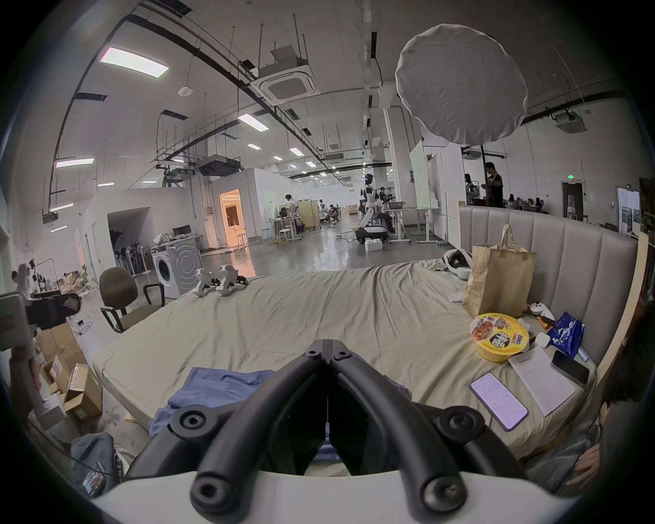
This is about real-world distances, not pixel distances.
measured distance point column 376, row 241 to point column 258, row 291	2.96 m.
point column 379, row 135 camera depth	6.28 m.
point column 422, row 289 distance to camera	0.81 m.
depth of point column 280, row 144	6.82 m.
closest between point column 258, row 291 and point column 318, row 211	Point column 258, row 291.
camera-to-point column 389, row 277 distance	1.01 m.
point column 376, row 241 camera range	3.66 m.
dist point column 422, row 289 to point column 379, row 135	7.58 m.
